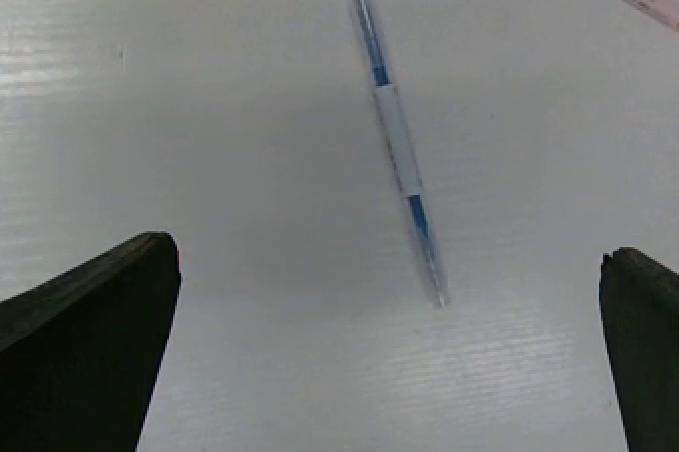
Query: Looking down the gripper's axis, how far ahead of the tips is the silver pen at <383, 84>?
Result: In the pointing direction, the distance still to close between the jaws and the silver pen at <383, 84> is 0.151 m.
